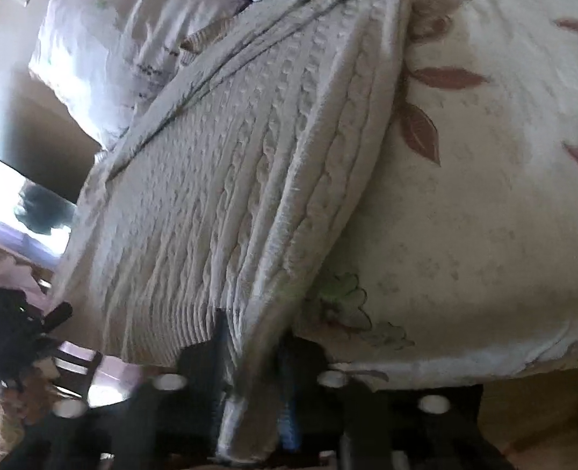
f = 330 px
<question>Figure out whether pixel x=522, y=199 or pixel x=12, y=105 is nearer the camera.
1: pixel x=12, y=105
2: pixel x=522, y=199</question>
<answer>2</answer>
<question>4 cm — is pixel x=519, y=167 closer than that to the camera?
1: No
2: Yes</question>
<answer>1</answer>
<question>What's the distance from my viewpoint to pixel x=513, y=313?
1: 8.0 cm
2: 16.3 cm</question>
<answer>1</answer>
